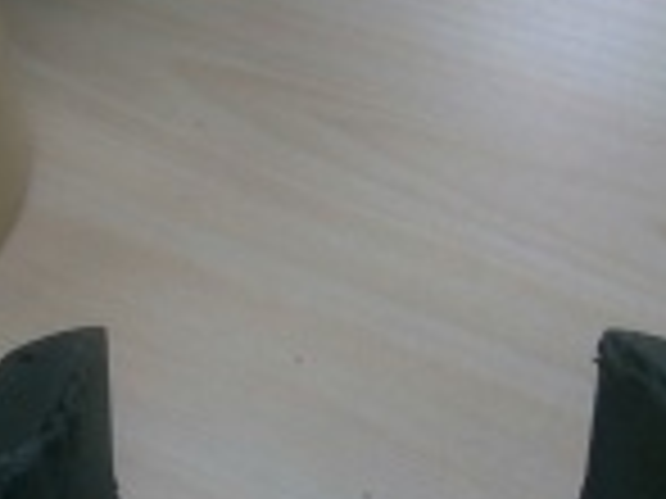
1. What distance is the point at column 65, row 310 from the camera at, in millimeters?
Roughly 245 mm from the viewpoint.
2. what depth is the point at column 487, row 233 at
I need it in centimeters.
I'd say 26.3 cm.
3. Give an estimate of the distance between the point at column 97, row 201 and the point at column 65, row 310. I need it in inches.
I get 1.4 in.
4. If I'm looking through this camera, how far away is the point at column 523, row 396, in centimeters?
Its depth is about 23.4 cm.
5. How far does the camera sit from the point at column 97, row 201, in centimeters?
Somewhere near 26.8 cm.
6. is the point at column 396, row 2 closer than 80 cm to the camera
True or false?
true
